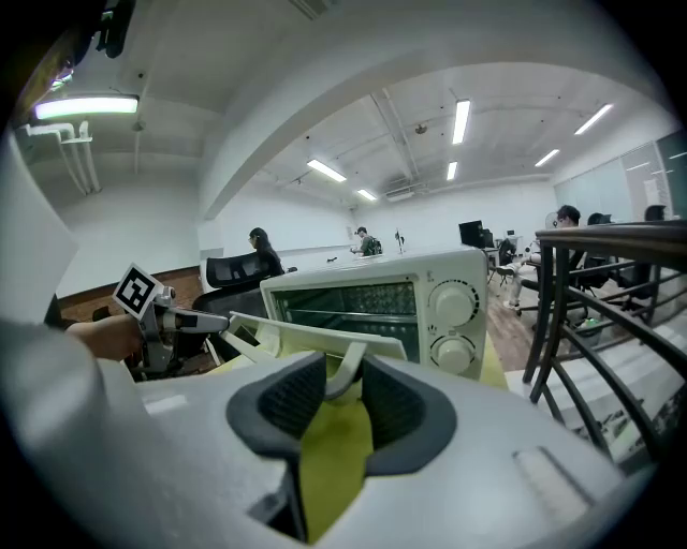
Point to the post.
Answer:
(347, 377)

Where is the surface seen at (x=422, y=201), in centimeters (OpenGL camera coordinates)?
(275.8, 257.3, -513.4)

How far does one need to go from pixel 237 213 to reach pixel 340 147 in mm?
2496

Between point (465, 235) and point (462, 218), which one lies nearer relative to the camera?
point (465, 235)

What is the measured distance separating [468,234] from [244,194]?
4193mm

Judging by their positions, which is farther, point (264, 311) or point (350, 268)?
point (264, 311)

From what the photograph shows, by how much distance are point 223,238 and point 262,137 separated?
6.482 feet

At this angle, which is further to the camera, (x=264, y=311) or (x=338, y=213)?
(x=338, y=213)

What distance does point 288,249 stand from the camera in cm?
359.5

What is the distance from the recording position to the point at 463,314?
13.7 centimetres

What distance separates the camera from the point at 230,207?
8.142 feet

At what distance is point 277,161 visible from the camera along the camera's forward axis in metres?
2.758

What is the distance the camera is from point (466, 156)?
3362mm

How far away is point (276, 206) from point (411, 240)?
4.533m

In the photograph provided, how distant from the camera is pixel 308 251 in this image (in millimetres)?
4257

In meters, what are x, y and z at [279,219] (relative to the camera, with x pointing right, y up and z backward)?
(-1.491, 1.236, -3.435)

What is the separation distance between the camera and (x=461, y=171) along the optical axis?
4047 millimetres

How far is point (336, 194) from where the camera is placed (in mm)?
5020
